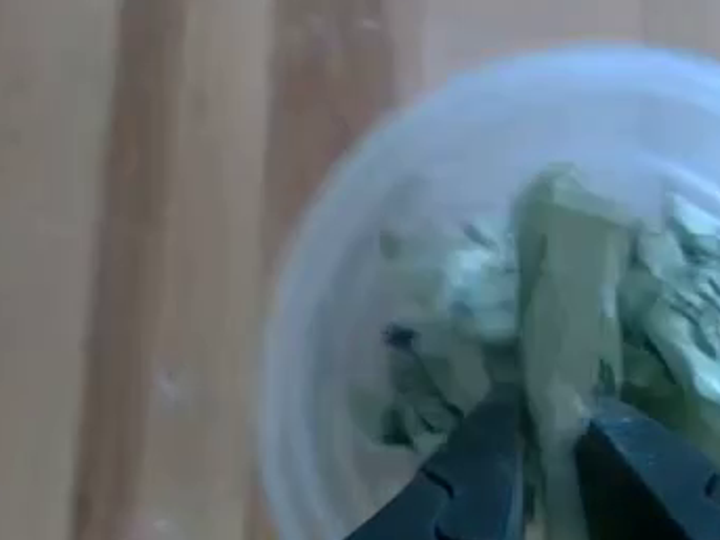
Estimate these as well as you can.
is the spot at (255,183) behind the spot at (607,536) depth-wise
1. No
2. Yes
=> 2
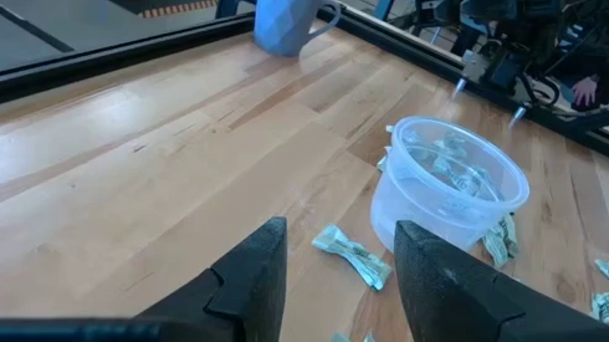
is the packet at (353,255) behind the spot at (352,184) depth-wise
1. Yes
2. No
=> 2
